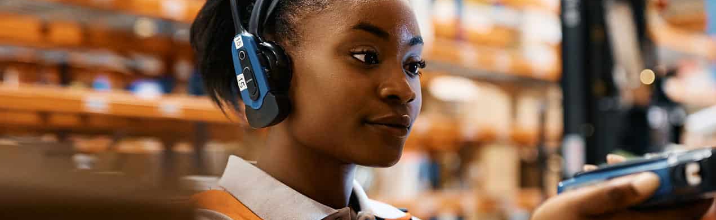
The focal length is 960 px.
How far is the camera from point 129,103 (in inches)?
118

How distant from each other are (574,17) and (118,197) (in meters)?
2.93

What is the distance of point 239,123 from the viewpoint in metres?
1.09

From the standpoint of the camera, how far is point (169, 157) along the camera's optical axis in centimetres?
31

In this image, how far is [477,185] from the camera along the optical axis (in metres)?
4.98

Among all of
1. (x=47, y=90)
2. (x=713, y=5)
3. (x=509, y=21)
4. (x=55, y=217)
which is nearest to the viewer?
(x=55, y=217)

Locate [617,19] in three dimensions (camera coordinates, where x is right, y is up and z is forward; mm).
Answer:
(848, 294, 3129)

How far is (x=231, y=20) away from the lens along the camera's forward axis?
1.04m

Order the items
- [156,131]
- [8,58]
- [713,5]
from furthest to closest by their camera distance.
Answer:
1. [713,5]
2. [8,58]
3. [156,131]

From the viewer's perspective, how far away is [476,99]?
485 cm

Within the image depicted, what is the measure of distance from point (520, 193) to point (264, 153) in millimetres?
4125

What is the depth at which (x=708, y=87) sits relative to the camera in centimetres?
689

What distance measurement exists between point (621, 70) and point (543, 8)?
2.23 m

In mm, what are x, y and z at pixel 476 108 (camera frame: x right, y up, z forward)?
(595, 6, 4836)

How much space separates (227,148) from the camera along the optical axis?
640 mm

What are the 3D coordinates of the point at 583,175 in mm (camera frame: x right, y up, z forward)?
(200, -58, 853)

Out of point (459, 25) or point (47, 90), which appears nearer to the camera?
point (47, 90)

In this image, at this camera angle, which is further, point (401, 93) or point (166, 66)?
point (166, 66)

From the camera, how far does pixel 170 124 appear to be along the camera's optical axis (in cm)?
54

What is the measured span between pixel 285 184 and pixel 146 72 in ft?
9.49

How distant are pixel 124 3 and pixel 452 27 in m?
2.09

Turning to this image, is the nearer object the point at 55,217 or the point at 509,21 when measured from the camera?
the point at 55,217

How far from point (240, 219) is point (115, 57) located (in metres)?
3.07
